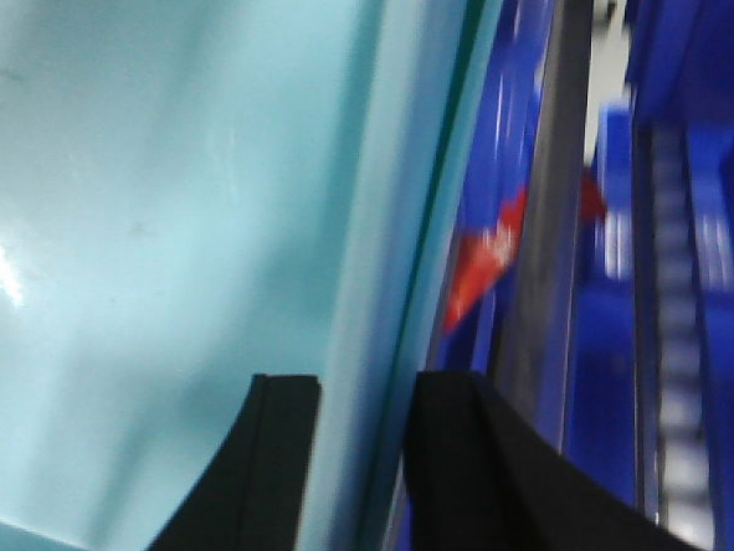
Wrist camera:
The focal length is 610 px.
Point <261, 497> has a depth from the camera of 8.1 cm.
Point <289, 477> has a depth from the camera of 8.4 cm.
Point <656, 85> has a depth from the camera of 47.3 cm.
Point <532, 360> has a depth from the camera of 34.8 cm.
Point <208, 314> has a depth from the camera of 17.2 cm.
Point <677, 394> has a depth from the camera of 39.3 cm.
